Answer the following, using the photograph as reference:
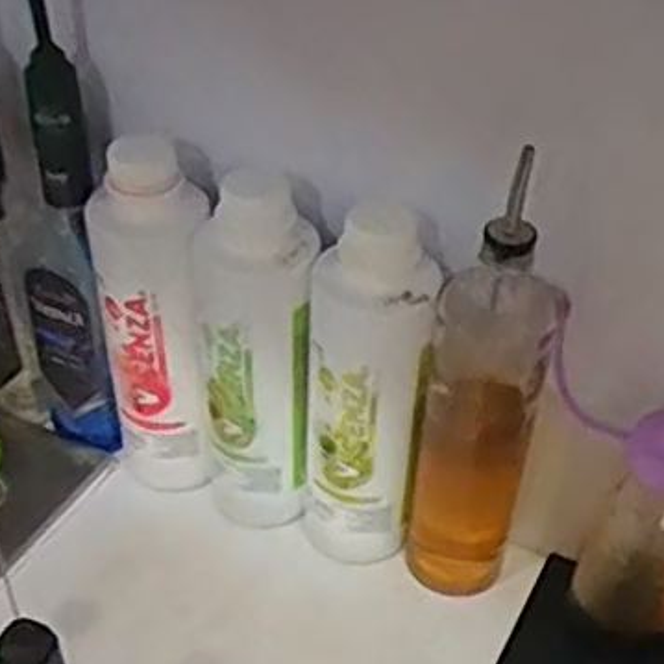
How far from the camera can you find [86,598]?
0.736 meters

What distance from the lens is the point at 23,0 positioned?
0.720 meters

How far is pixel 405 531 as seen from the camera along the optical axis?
0.756 meters

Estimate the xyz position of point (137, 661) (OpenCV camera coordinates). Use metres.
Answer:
(-0.127, 0.215, 0.690)

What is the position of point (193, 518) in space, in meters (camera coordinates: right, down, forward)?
(-0.101, 0.137, 0.784)

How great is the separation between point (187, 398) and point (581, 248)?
29.3 centimetres

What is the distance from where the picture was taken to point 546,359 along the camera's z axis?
67.1 centimetres

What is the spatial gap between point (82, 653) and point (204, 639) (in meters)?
0.081

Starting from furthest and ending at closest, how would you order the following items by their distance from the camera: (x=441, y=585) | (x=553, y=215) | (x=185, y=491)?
(x=185, y=491), (x=441, y=585), (x=553, y=215)

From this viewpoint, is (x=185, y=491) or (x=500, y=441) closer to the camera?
(x=500, y=441)

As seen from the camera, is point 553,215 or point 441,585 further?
point 441,585

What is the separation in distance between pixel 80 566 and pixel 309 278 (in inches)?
10.58

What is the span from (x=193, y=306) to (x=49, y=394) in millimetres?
216

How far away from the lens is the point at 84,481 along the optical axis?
806mm

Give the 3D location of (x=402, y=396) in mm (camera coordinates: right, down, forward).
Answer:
(44, 41, 680)

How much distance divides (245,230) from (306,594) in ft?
0.817

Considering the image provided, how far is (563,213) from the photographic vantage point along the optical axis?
2.119 ft

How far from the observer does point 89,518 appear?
2.585ft

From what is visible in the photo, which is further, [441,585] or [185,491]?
[185,491]

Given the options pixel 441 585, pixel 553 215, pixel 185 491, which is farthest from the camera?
pixel 185 491

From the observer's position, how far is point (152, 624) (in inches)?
27.90

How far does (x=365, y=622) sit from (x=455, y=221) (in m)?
0.273

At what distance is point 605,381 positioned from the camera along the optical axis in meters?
0.683
